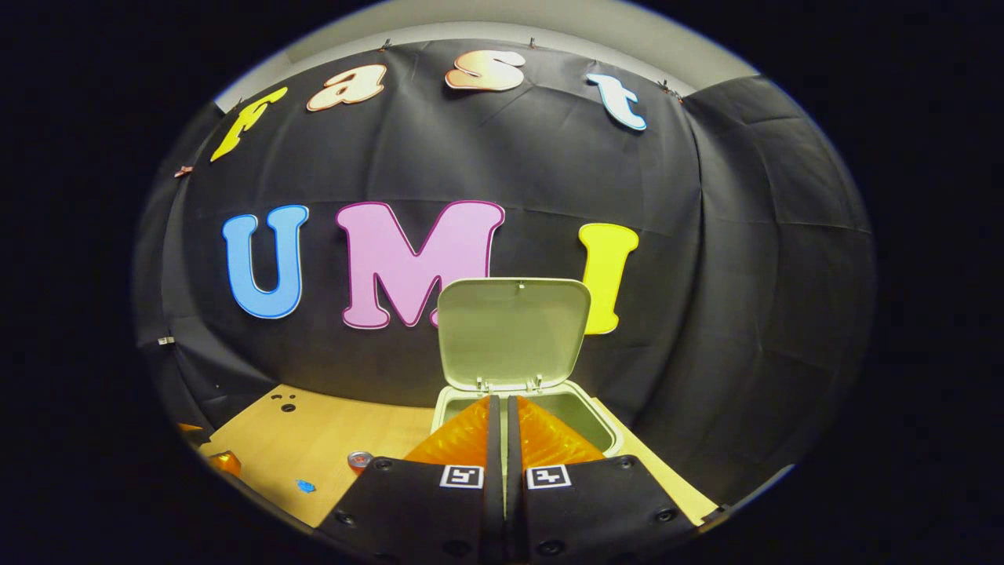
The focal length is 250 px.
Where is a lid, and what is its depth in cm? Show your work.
Pixel: (511, 318)
Edges: (438, 334), (583, 334)
Apparent size = 583 - 438 = 145 px
Real size: about 19.8 cm
Depth = focal length * real size / apparent size = 250 * 19.8 / 145 = 34.1 cm
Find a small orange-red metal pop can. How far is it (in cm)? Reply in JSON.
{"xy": [361, 457], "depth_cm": 31.6}
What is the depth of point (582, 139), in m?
0.459
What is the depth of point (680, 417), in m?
0.566
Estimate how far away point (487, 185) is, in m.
0.460
